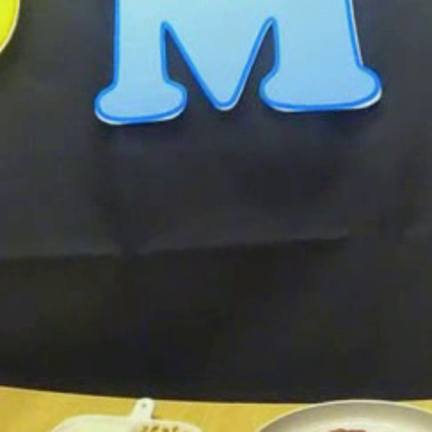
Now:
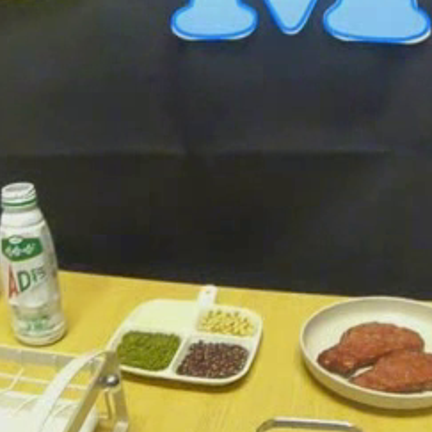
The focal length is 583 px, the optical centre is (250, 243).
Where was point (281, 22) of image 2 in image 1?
[214, 96]
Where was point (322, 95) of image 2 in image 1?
[267, 175]
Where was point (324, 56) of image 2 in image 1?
[265, 130]
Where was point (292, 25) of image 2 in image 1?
[226, 99]
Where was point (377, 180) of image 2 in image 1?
[338, 266]
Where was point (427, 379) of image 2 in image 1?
out of view
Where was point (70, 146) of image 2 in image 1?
out of view
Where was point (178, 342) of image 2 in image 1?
out of view
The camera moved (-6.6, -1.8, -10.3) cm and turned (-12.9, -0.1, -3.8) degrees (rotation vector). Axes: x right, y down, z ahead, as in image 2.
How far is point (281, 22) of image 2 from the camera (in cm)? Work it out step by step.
Same point in image 1: (214, 96)
Lens distortion: too large to triangulate
Depth by eye ≈ 71.8 cm
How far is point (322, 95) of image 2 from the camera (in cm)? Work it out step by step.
Same point in image 1: (267, 175)
Lens distortion: too large to triangulate
Depth by eye ≈ 75.5 cm
